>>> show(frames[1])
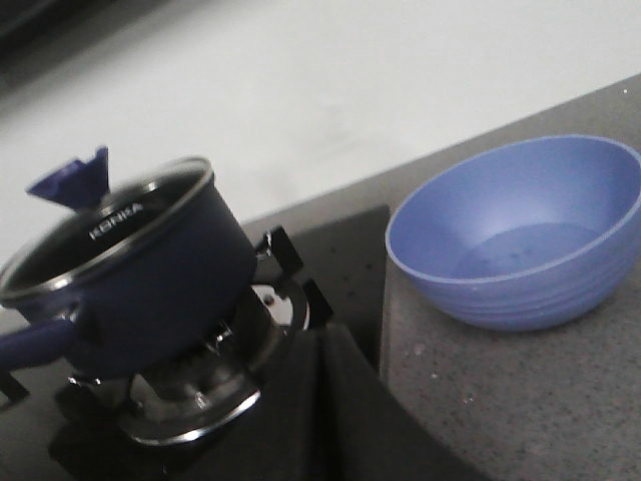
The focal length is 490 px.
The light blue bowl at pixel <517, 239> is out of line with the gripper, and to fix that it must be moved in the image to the left.
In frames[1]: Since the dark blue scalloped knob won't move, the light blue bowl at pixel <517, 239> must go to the left in the image to meet it.
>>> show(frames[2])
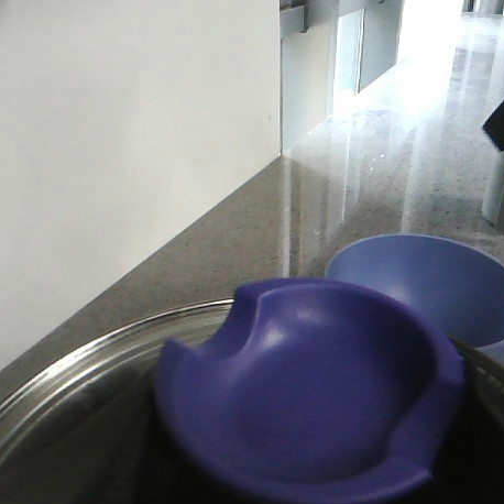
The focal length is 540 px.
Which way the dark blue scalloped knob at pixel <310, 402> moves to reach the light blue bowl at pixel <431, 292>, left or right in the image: right.
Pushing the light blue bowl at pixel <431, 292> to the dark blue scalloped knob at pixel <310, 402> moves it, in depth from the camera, closer
